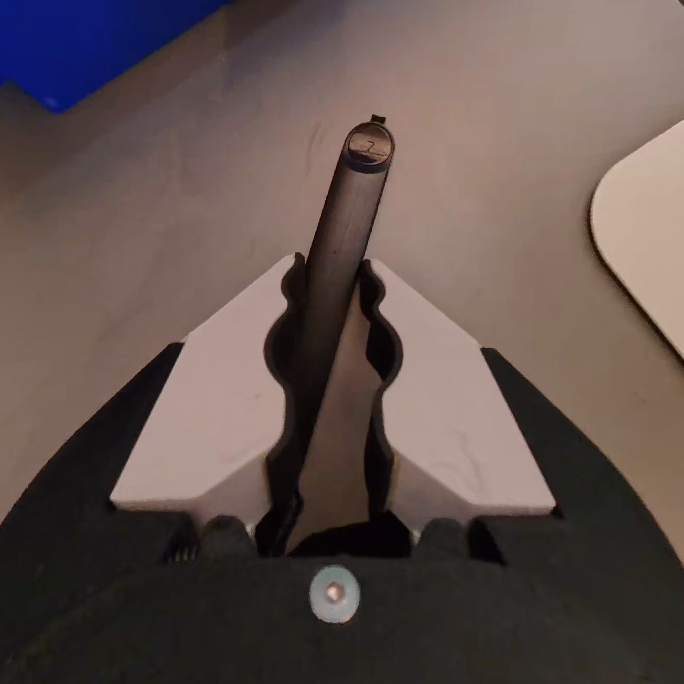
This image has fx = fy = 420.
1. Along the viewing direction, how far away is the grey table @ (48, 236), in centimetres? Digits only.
15.1
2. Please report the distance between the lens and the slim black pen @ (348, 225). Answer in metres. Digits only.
0.147
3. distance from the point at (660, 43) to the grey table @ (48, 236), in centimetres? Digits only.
25.5
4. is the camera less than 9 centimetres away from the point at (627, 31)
No
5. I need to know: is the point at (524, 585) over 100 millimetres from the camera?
No
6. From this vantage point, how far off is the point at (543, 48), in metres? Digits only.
0.165
